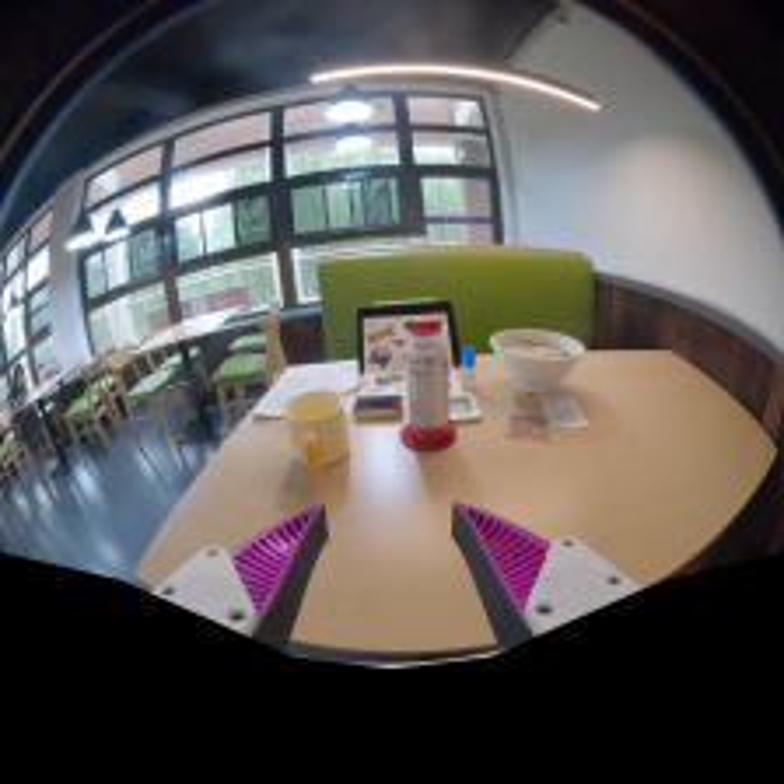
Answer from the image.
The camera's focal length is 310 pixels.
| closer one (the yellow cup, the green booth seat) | yellow cup |
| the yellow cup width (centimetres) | 7.2 |
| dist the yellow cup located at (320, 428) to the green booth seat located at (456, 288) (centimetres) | 100.8 |
